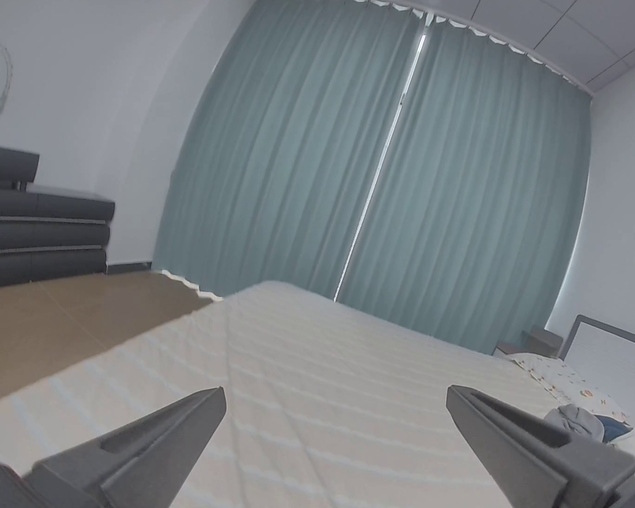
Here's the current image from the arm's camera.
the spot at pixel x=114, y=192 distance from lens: 1.4 meters
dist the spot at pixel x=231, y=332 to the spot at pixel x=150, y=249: 1.8 meters
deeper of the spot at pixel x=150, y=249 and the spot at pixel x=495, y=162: The spot at pixel x=150, y=249
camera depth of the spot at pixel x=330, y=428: 0.4 meters
